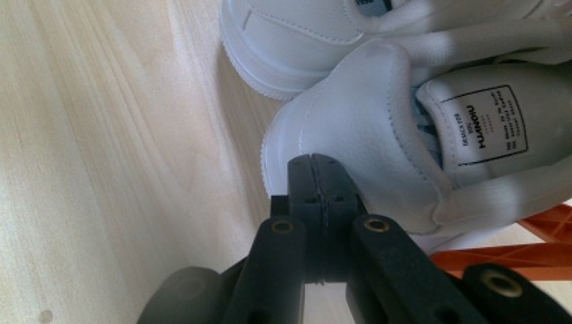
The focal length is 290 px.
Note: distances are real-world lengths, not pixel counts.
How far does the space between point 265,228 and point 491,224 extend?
0.073m

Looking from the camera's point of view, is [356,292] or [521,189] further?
[521,189]

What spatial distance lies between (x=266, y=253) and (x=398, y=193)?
0.049 meters

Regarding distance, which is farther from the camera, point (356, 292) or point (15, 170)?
point (15, 170)

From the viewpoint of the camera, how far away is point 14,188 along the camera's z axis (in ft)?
0.509

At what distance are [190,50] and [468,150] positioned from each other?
167 millimetres

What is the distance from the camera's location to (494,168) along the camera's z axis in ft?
0.371

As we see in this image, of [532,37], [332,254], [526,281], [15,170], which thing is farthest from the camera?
[15,170]

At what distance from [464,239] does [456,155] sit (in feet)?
0.369

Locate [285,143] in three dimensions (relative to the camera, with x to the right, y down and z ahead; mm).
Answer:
(0, -10, 159)

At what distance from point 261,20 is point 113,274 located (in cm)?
15.3

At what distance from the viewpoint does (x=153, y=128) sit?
177mm

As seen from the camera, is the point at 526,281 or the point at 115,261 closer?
the point at 526,281

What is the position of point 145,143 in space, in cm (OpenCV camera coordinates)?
(-8.4, -1.1, 17.4)

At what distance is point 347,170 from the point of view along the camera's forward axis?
0.342 ft

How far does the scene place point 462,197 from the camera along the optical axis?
8.8 cm

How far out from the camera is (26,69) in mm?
165

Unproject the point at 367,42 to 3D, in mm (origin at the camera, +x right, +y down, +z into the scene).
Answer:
(30, -43, 106)

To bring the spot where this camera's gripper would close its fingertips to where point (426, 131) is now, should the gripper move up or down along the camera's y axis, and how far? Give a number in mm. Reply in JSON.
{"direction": "up", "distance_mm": 18}

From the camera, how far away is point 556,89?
115mm

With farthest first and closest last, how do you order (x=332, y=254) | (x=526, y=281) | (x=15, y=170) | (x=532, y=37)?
(x=15, y=170), (x=532, y=37), (x=332, y=254), (x=526, y=281)

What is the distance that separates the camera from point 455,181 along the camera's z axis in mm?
97

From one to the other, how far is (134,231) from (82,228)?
26mm

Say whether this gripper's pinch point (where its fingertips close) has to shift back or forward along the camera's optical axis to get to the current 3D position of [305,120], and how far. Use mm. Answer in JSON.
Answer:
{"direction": "forward", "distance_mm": 21}

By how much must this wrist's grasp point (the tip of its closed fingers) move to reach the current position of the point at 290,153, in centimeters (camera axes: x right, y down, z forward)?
(-0.6, -1.1, 3.8)

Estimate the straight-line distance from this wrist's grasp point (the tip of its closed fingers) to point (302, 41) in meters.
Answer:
0.062

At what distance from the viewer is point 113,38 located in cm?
17.9
